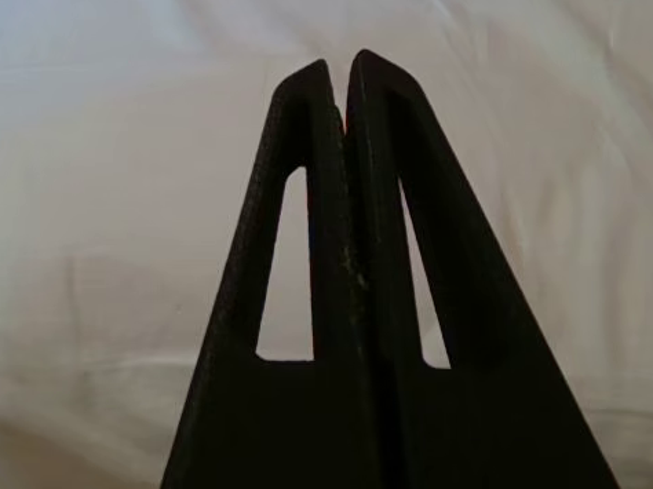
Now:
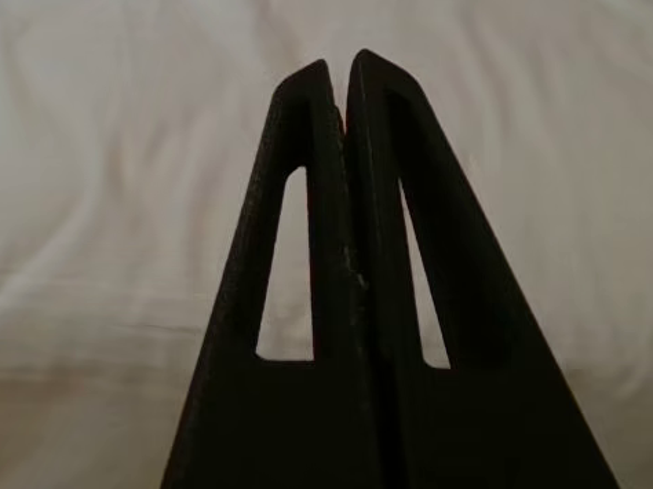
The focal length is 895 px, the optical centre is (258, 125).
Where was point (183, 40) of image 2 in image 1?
[530, 83]
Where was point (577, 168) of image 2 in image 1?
out of view
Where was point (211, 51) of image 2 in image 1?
[564, 96]
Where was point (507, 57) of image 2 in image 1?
out of view
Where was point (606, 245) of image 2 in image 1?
out of view
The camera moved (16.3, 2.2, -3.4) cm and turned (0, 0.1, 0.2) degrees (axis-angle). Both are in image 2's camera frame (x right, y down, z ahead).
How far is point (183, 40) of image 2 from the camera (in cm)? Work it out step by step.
Match in image 1: (530, 83)
Lens distortion: small
With the camera's turn undone = (530, 83) rotated by (0, -0.1, -0.2) degrees = (528, 82)
Parallax in x = 528 - 183 = 345 px
Pixels from centre = 528 - 258 = 270 px
Depth = (focal length · move right - pixels from centre · move ahead) / parallax = (895 · 16.3 - 270 · (-3.4)) / 345 = (14588.5 - (-918)) / 345 = 15506.5 / 345 = 44.9 cm
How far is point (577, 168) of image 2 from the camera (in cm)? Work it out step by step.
Match in image 1: out of view, so can't triangulate
Depth ≈ 38.8 cm
